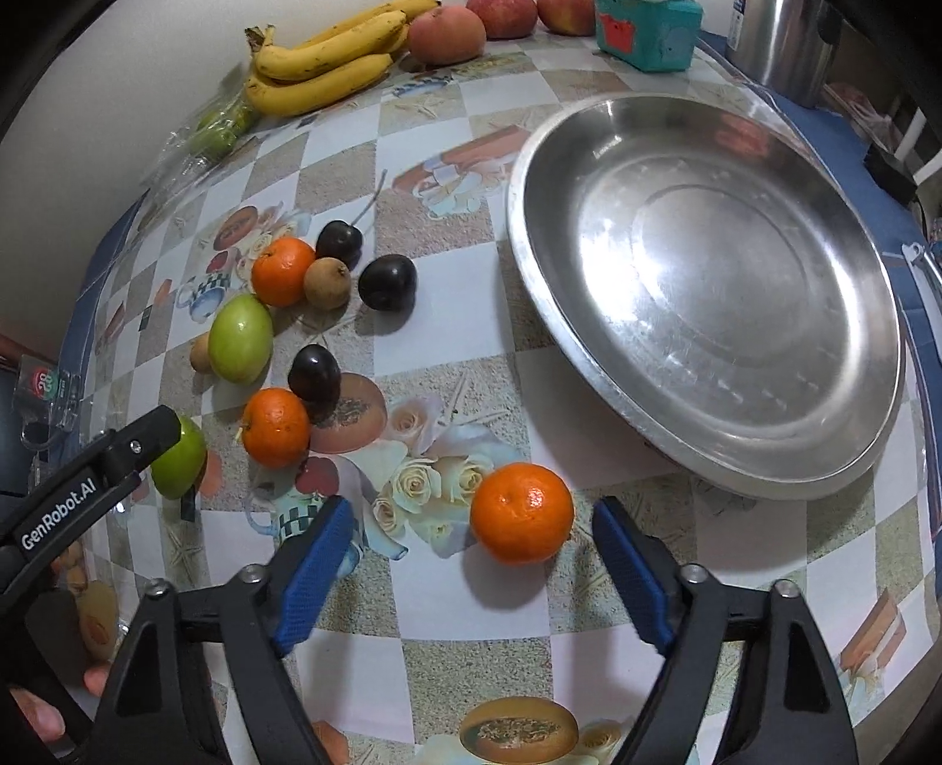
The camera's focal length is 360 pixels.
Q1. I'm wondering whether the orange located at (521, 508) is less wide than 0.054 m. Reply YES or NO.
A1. YES.

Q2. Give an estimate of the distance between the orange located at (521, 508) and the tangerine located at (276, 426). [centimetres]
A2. 10.8 cm.

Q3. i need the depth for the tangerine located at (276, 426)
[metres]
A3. 0.141 m.

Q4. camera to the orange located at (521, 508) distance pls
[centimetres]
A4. 11.2 cm.

